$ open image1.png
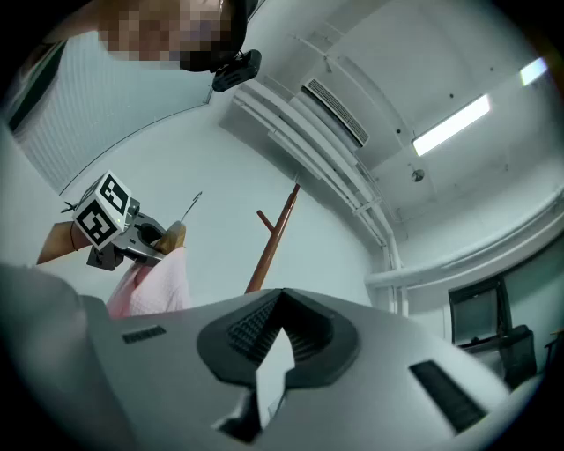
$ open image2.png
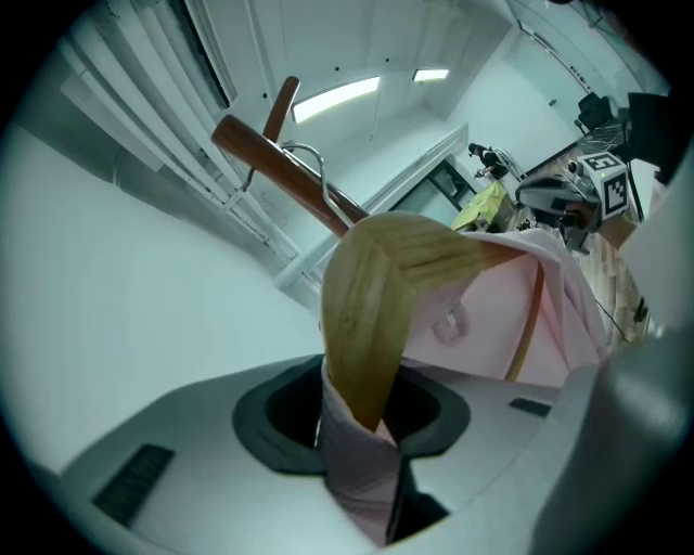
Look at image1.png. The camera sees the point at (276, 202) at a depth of 1144 mm.
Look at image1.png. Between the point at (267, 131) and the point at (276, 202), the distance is 986 mm.
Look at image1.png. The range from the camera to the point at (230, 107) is 1158 mm.
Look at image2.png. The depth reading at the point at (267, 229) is 1659 mm.
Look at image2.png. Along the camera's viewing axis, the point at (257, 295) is 1093 mm out.
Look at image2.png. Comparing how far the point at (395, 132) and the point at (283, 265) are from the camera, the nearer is the point at (283, 265).
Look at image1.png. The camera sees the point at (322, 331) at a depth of 61 mm.
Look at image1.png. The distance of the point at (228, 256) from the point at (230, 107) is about 1619 mm.
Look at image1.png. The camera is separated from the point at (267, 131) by 1413 mm.
